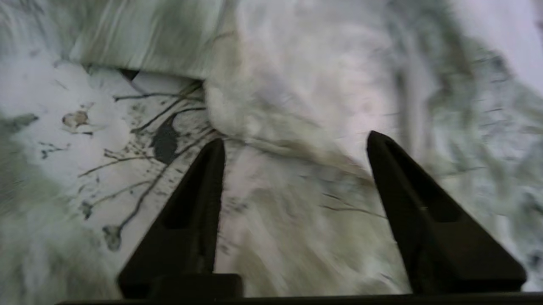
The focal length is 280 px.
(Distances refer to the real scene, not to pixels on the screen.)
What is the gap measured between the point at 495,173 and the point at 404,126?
0.136 meters

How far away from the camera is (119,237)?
0.354 feet

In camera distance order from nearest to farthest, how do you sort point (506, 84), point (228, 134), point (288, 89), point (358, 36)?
point (228, 134) < point (288, 89) < point (358, 36) < point (506, 84)

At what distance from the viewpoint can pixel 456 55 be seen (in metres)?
0.236

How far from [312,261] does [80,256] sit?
104mm

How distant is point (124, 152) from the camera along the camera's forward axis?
118 mm

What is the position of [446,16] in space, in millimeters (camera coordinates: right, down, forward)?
(144, -116, 228)

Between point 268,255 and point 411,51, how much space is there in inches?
7.94

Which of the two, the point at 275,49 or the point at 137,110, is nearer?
the point at 137,110

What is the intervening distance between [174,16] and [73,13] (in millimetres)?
43

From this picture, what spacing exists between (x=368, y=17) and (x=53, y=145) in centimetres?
21.7

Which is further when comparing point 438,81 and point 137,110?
point 438,81

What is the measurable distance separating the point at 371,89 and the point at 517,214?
21.5 centimetres

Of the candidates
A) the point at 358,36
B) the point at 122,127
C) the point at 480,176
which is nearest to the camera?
the point at 122,127

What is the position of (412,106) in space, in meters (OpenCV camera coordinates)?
(0.109, -0.039, 0.214)

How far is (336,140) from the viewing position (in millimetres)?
173

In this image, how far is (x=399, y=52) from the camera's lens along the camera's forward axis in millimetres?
221

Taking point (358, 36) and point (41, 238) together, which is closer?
point (41, 238)

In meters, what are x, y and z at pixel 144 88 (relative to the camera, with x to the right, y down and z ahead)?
(-0.060, -0.032, 0.129)

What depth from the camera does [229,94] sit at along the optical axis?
149mm

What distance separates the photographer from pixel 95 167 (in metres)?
0.111

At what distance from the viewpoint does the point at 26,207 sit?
0.316 ft

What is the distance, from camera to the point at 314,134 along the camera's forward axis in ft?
0.544
